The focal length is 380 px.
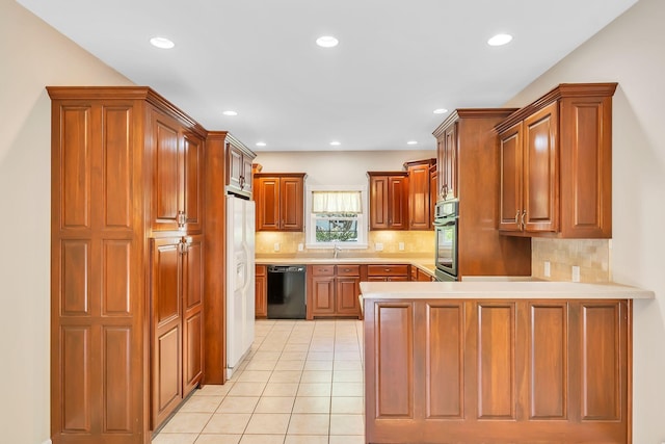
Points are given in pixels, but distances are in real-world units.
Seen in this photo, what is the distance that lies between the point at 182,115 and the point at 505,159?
268 centimetres

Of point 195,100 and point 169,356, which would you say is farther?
point 195,100

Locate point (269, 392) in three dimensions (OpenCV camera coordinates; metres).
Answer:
(-0.54, 1.47, 3.29)

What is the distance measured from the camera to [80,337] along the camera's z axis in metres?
2.37

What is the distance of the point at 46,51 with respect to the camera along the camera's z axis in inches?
91.7

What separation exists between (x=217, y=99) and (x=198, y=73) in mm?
648

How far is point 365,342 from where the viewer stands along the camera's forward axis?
245cm

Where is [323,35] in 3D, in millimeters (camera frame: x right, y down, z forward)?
(-59, -1242, 2539)

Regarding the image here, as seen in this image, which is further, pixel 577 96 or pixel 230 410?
pixel 230 410

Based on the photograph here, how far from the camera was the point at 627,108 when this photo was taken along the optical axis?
7.59 ft

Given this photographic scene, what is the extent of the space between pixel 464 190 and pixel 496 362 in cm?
157

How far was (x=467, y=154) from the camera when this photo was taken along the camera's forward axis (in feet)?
11.3

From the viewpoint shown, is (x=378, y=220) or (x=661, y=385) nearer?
(x=661, y=385)

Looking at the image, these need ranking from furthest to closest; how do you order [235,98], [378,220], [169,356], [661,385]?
[378,220], [235,98], [169,356], [661,385]

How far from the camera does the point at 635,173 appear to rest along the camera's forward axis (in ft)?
7.39

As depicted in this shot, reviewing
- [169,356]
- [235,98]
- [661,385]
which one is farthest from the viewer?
[235,98]

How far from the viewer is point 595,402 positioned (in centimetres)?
240

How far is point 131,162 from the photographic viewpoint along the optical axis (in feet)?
7.78

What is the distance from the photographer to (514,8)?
222cm

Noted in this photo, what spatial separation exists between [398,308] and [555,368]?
3.47 ft

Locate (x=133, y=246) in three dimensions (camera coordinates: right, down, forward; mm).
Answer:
(-1244, 156, 2377)

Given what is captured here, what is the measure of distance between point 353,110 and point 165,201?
230 cm

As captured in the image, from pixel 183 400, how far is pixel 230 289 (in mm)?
970
